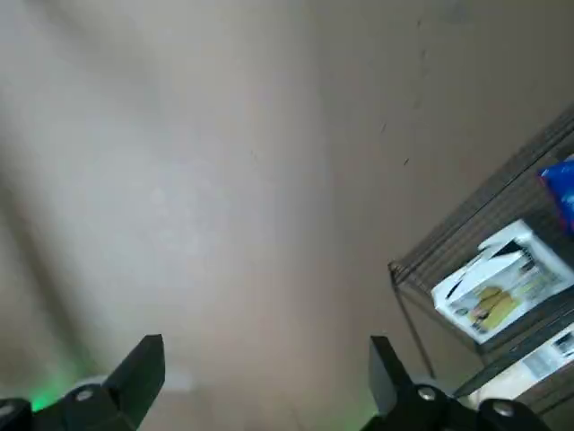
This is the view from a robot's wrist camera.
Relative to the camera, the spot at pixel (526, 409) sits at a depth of 0.089 m.
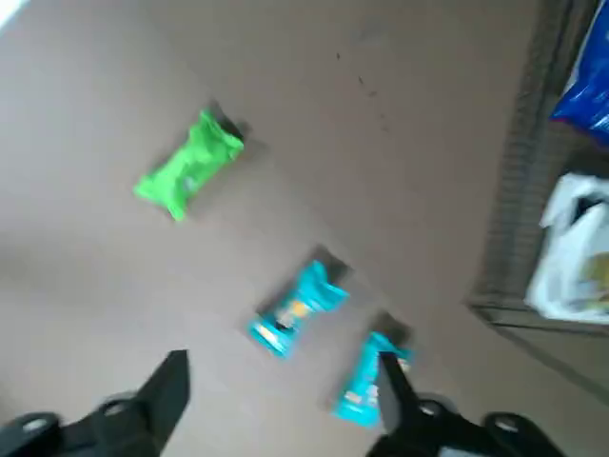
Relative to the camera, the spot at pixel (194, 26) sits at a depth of 0.395 m.
